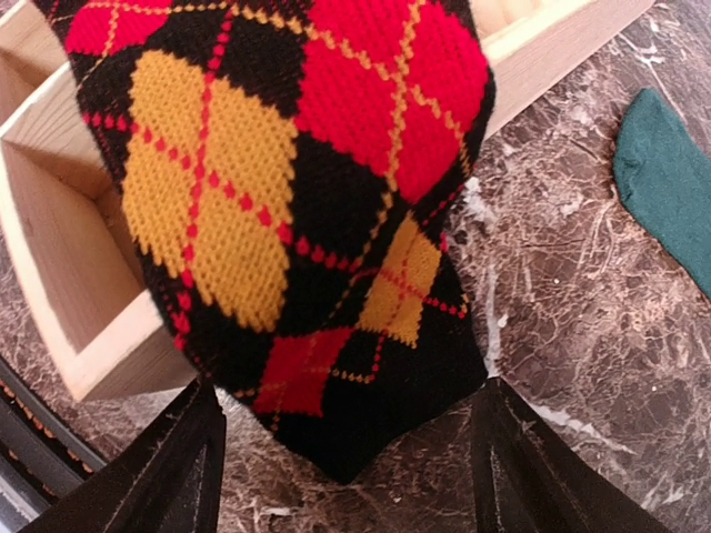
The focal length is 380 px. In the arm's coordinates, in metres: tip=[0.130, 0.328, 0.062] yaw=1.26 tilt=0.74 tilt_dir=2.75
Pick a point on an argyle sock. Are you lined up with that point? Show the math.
Argyle sock: pixel (301, 189)
Where the gripper would land if lowered straight down: (338, 371)
Offset right in the image ≈ -0.009 m
Offset up in the image ≈ 0.039 m
Image right, in the arm's axes = (cos(yaw), sin(yaw)) = (cos(1.26), sin(1.26)) = (0.306, 0.952)
Image up, in the arm's axes = (-sin(yaw), cos(yaw)) = (-0.952, 0.306)
Move = offset right × image right + offset up × image up = -0.009 × (0.306, 0.952) + 0.039 × (-0.952, 0.306) = (-0.040, 0.003) m
Target = tip + move = (0.130, 0.328) + (-0.040, 0.003) = (0.090, 0.331) m
Distance to move = √((-0.040)² + 0.003²) = 0.040 m
Lined up (within 0.02 m)? 0.040 ≥ 0.02, so no
